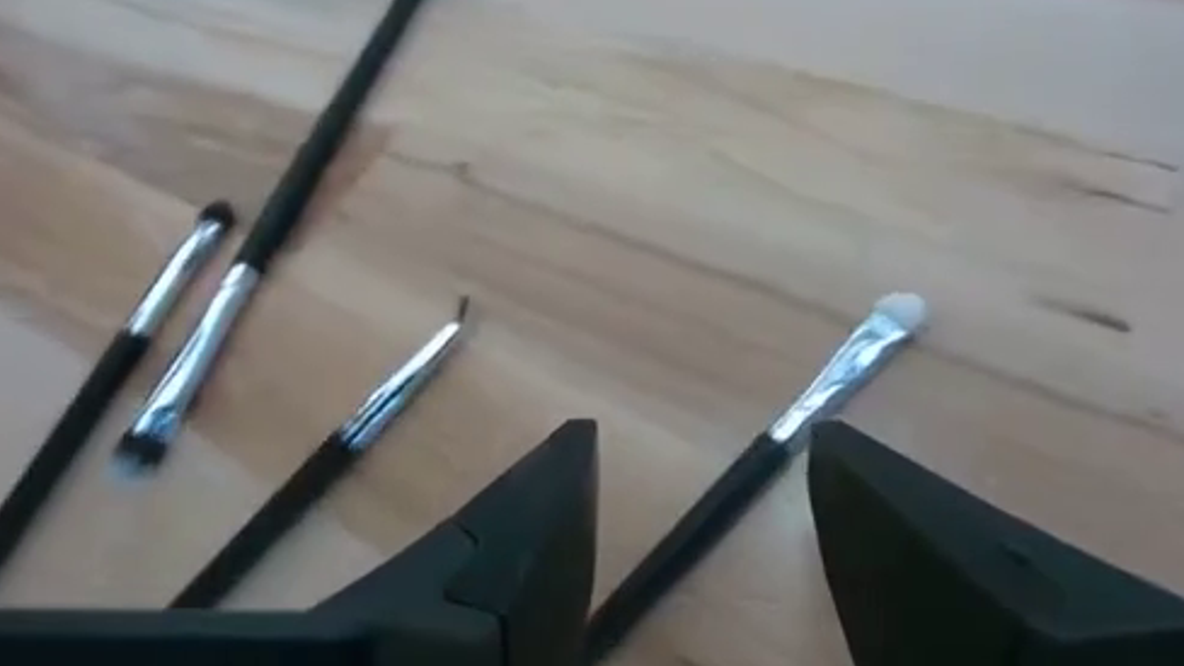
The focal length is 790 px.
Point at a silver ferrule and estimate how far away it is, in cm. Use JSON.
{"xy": [199, 245], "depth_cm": 18.5}
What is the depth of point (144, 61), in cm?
22.7
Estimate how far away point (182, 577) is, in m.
0.145
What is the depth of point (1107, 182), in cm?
14.6
